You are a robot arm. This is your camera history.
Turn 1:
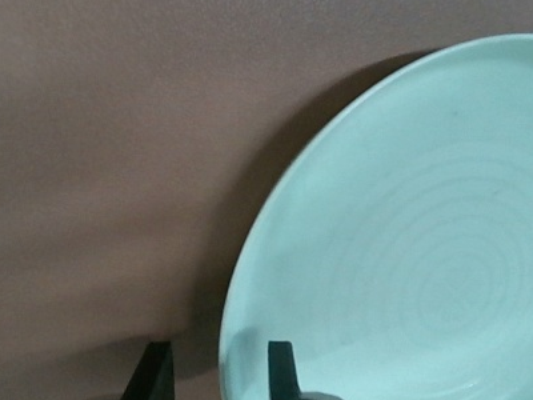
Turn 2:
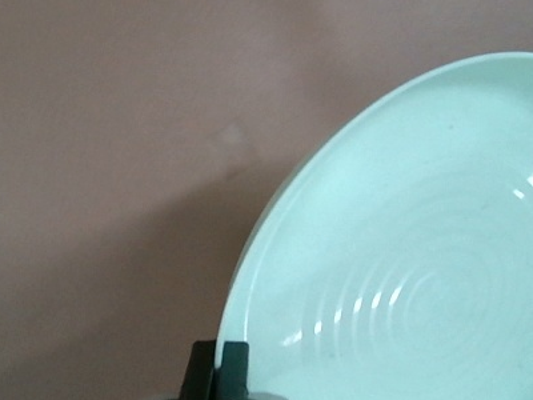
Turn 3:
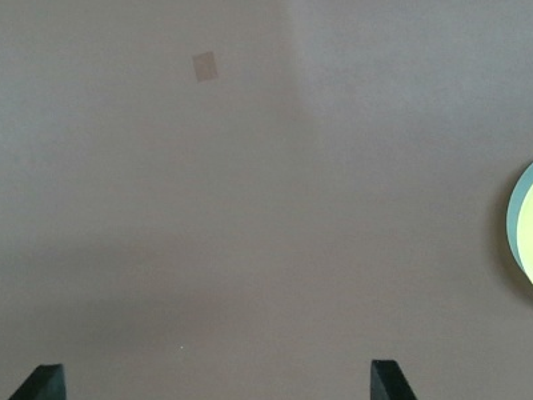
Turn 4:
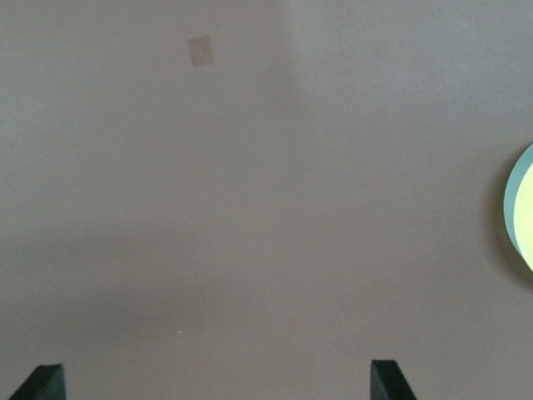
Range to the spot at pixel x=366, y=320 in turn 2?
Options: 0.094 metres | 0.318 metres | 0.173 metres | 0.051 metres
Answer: 0.173 metres
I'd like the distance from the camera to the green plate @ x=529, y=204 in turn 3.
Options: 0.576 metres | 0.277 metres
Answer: 0.576 metres
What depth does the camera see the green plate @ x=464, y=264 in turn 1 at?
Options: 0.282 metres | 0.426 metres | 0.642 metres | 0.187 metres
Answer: 0.187 metres
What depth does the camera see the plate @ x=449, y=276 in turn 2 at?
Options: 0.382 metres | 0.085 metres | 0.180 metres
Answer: 0.180 metres
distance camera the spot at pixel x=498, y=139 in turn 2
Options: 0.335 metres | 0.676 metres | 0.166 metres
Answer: 0.166 metres
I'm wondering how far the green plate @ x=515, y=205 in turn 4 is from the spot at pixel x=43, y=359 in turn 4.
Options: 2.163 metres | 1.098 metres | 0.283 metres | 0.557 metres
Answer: 0.557 metres
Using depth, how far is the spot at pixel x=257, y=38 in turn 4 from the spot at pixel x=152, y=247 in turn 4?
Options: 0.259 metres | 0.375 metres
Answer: 0.259 metres
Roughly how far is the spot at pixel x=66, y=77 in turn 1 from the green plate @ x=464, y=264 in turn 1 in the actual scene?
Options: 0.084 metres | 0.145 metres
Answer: 0.145 metres
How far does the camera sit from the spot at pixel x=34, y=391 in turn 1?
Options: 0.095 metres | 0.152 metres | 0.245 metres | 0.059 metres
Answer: 0.152 metres
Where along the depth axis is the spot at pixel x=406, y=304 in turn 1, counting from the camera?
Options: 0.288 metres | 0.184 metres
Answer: 0.184 metres
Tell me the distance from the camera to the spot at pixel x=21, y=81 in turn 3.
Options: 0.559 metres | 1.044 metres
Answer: 0.559 metres
